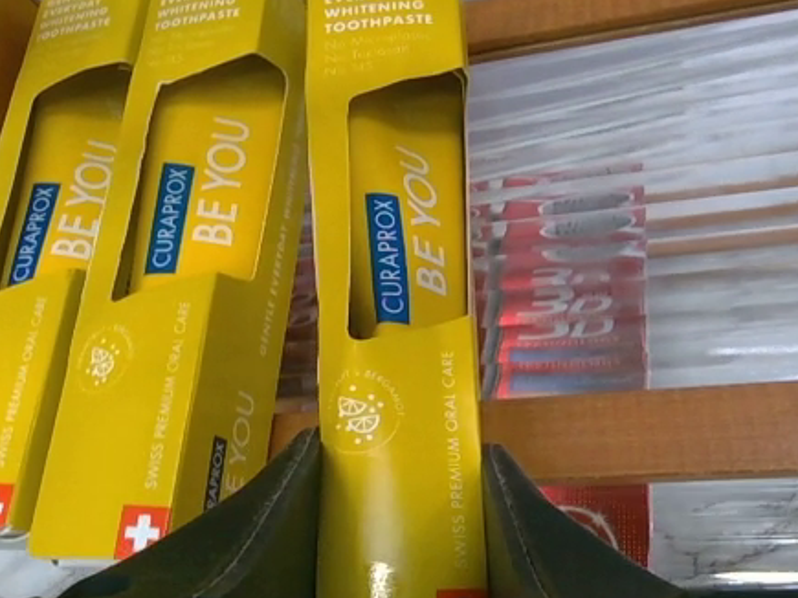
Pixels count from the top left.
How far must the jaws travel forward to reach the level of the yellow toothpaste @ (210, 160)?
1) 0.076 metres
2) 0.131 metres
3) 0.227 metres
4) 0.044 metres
1)

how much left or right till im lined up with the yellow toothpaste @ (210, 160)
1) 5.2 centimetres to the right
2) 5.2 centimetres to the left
2)

